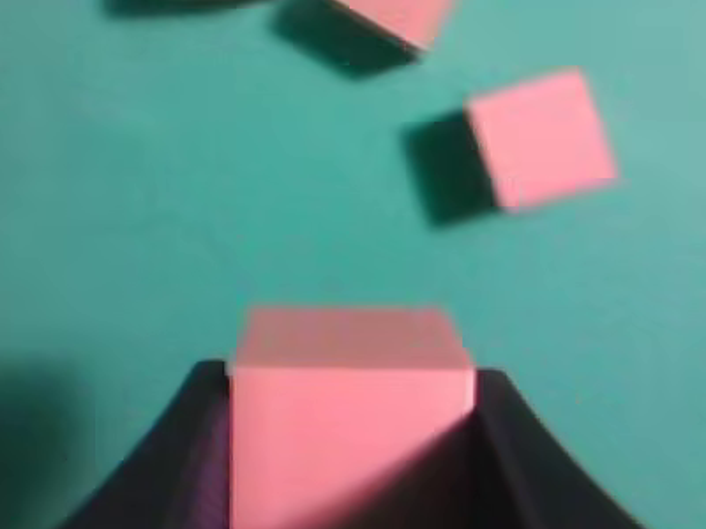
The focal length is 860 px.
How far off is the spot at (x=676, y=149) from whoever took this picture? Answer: 24.9 cm.
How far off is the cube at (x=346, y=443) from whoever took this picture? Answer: 10.6 cm.
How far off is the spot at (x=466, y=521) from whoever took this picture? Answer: 10.8 cm.
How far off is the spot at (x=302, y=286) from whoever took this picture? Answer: 25.8 cm.
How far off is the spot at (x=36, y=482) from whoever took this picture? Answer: 27.4 cm.
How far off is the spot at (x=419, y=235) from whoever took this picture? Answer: 25.4 cm.
